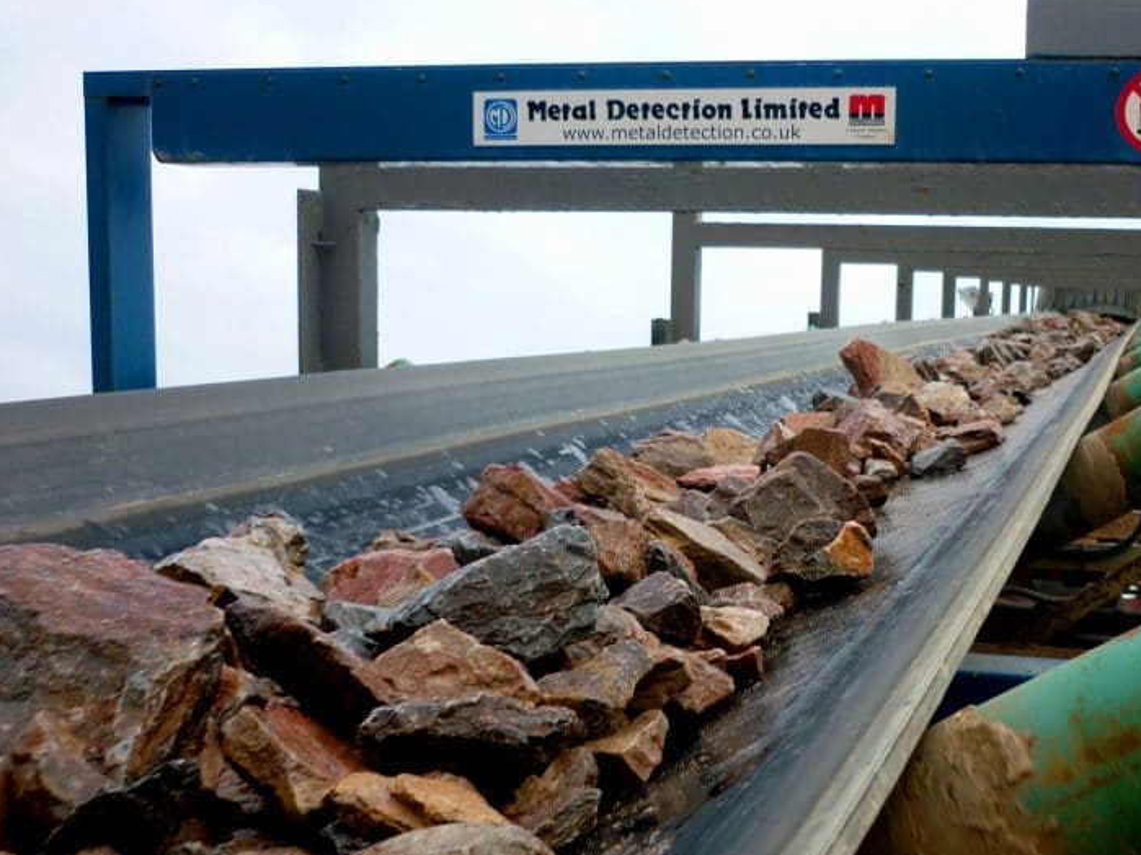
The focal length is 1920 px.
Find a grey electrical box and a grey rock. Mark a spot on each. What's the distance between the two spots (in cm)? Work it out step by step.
Grey electrical box: pixel (1130, 23), depth: about 341.3 cm
Grey rock: pixel (519, 596), depth: about 119.1 cm
Gap across the image: about 123.3 cm
Depth gap = 341.3 - 119.1 = 222.2 cm
Distance = sqrt(gap across the image^2 + depth gap^2) = sqrt(123.3^2 + 222.2^2) = 254.1 cm
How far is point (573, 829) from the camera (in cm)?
101.7
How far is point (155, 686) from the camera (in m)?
0.992
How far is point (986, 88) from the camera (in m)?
3.321
